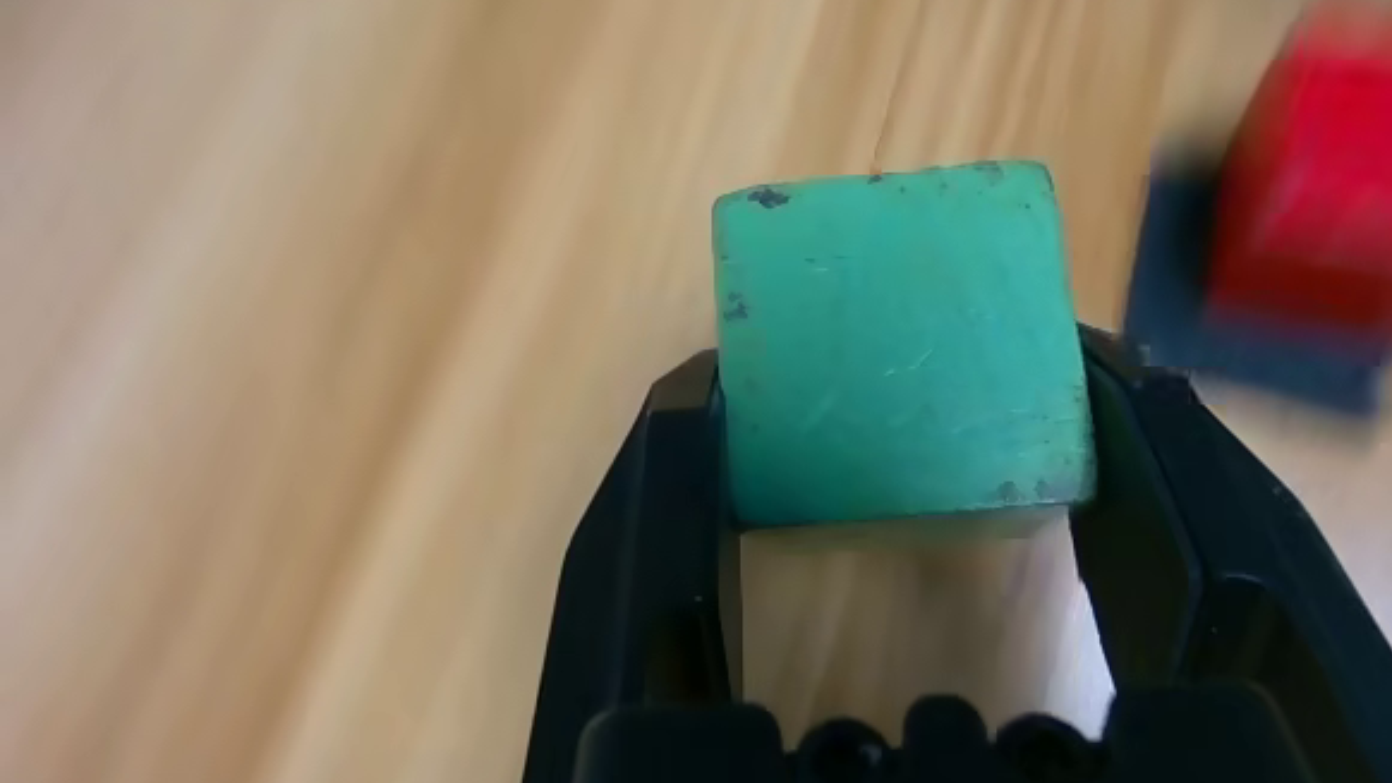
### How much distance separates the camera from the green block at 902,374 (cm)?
11.1 cm

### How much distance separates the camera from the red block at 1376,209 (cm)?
14.7 cm

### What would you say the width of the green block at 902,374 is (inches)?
1.7 in

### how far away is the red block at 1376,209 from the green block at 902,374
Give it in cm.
9.1 cm

